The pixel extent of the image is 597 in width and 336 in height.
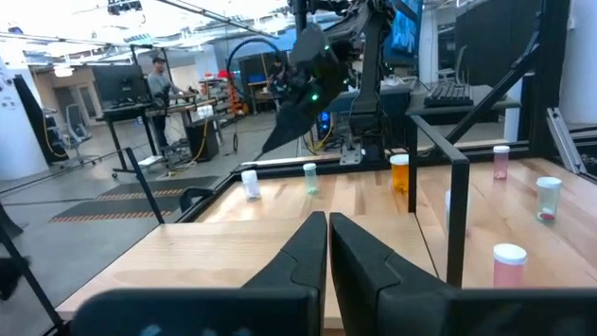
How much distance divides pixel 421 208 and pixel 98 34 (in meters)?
4.43

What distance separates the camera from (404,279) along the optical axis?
0.196ft

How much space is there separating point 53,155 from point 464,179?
14.974 ft

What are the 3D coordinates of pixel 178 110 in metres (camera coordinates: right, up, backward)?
(-1.346, 0.646, -3.434)

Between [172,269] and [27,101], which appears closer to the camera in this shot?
[172,269]

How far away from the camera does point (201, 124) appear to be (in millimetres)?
3436

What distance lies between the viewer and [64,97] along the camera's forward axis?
371.1 cm

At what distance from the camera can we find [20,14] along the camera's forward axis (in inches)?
131.55

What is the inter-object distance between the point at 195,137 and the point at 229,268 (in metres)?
3.40

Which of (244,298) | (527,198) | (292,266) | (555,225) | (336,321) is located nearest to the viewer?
(244,298)

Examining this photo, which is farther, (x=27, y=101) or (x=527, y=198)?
(x=27, y=101)

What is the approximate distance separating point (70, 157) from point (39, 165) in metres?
0.35

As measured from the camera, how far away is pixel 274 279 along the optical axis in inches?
2.36

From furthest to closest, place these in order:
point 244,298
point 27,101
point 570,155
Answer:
point 27,101, point 570,155, point 244,298

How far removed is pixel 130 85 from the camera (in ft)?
10.65

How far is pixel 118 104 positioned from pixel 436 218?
359.4cm

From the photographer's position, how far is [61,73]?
3.63m

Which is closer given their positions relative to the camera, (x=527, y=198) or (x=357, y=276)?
(x=357, y=276)

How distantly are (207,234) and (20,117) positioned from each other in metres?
4.20

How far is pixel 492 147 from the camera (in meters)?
0.57

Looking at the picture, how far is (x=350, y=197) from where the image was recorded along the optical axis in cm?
48.1

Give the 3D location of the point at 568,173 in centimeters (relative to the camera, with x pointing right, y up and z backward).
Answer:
(39.4, -0.8, -44.1)

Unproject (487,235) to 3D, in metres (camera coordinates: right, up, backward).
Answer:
(0.215, -0.076, -0.344)
